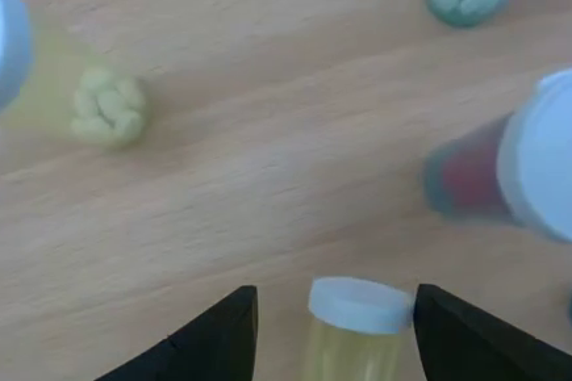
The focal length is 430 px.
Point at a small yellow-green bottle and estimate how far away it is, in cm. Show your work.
Position in the image: (349, 360)
Edge pixels: (302, 368), (394, 379)
Span in pixels = √((394 − 302)² + (379 − 368)²) = 93 px
Physical span ≈ 2.7 cm
Depth = focal length × physical span ÷ span in pixels = 430 × 2.7 ÷ 93 = 12.5 cm
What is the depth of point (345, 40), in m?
0.116
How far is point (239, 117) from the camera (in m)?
0.122
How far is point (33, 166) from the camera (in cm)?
12.6
